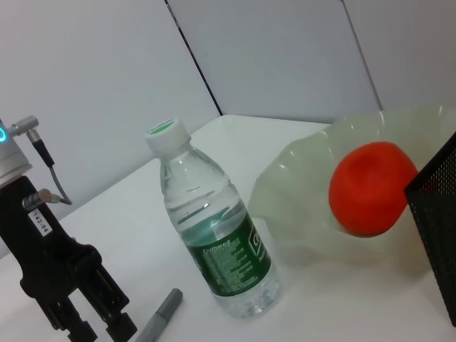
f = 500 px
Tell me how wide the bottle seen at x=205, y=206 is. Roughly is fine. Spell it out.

Two inches

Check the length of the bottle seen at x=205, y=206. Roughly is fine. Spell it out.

Seven inches

